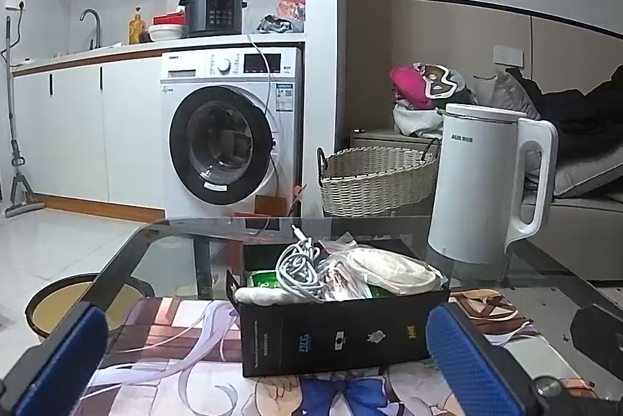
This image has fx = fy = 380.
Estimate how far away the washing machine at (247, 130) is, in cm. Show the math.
True size: about 58.8 cm
Edges: (163, 133), (300, 129)
Size in the image = sqrt((300 - 163)^2 + (133 - 129)^2) = 137 px
Depth = focal length * true size / size in the image = 380 * 58.8 / 137 = 163.1 cm
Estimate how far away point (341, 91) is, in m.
1.56
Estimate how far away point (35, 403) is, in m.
0.06
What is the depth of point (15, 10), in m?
1.85
